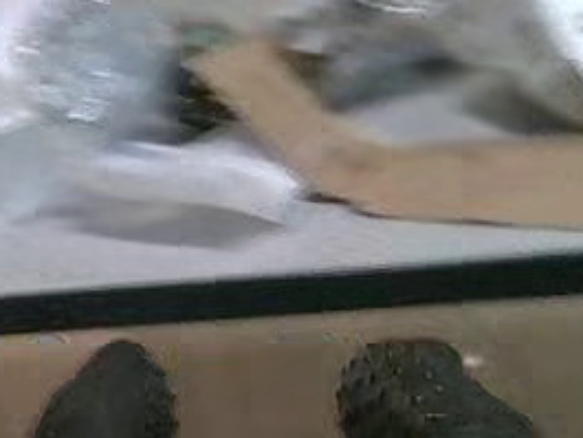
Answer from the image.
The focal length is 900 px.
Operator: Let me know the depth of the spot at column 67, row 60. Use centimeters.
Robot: 32.6
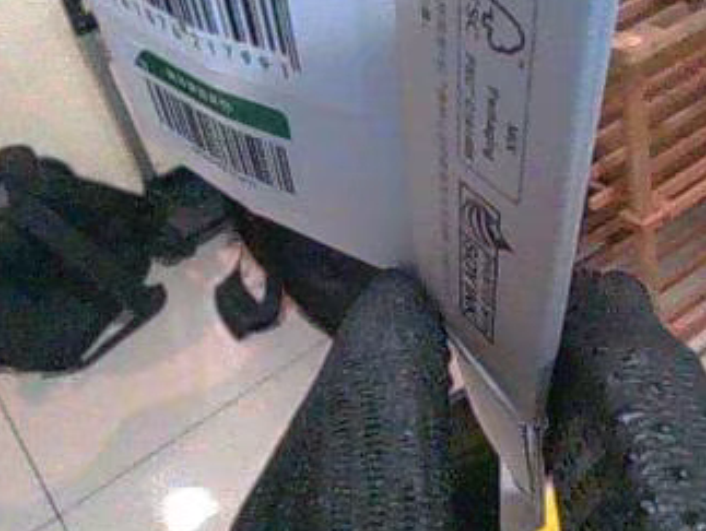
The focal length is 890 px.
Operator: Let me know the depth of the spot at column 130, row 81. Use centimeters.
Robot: 12.9
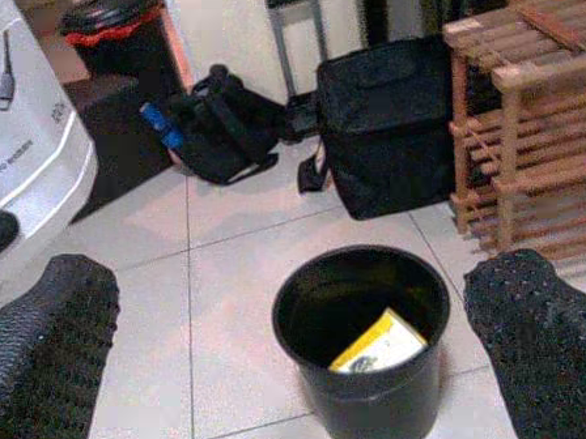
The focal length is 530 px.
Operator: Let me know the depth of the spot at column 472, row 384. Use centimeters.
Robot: 86.6
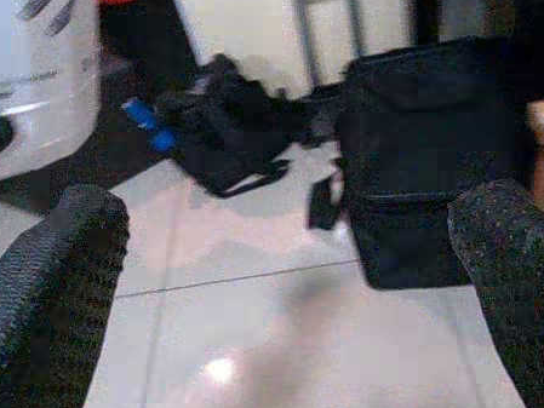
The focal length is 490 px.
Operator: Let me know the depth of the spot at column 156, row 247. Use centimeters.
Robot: 108.3
